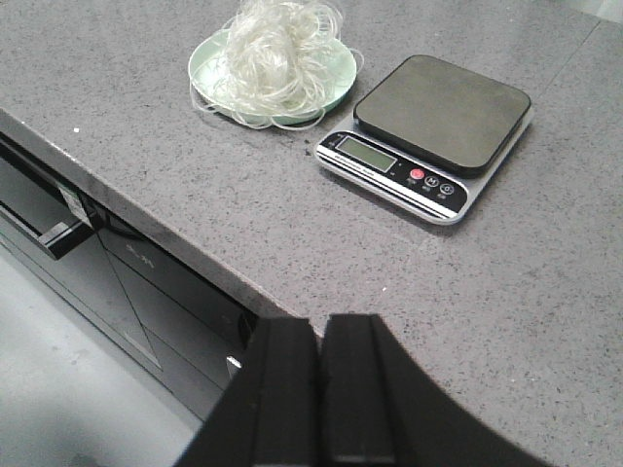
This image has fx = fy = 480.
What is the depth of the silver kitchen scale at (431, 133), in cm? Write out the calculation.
Actual size: about 14.0 cm
Edge pixels: (363, 98), (496, 167)
Apparent size = sqrt((496 - 363)^2 + (167 - 98)^2) = 150 px
Depth = focal length * actual size / apparent size = 480 * 14.0 / 150 = 44.8 cm
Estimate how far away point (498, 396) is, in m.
0.321
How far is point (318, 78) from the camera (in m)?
0.495
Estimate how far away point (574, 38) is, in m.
0.635
